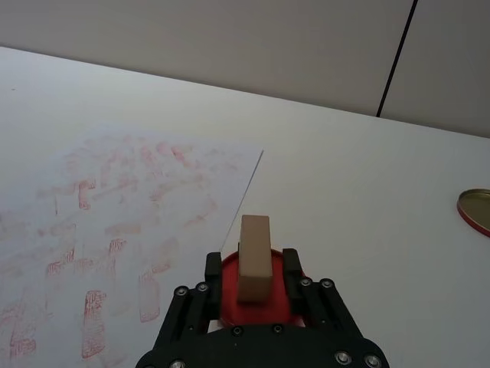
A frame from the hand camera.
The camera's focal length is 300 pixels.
Input: How wide is the stamp from the gripper's point of view (mm)?
Output: 17 mm
Input: Okay, and how long is the stamp (mm)?
Output: 48 mm
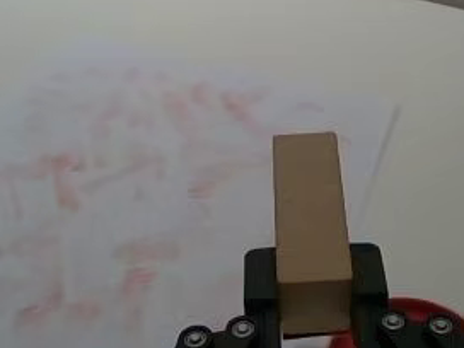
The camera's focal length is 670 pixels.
Input: How wide is the wooden stamp from the gripper's point of view (mm)?
Output: 18 mm
Input: Okay, and how long is the wooden stamp (mm)?
Output: 51 mm
